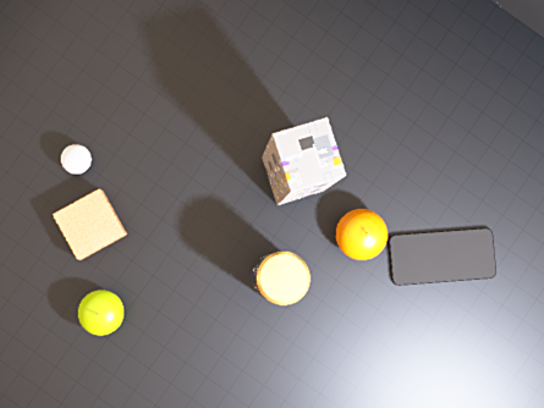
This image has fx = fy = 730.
[INFO] camera depth of the ball @ (x=76, y=159): 38.2 inches
[INFO] the box @ (x=302, y=160) z distance from camera: 33.5 inches
[INFO] the surface at (x=435, y=259) depth estimate: 40.6 inches
[INFO] the phone @ (x=441, y=257) observed depth: 40.6 inches
[INFO] the can @ (x=281, y=277) camera distance: 35.3 inches
[INFO] the surface at (x=380, y=220) observed depth: 38.7 inches
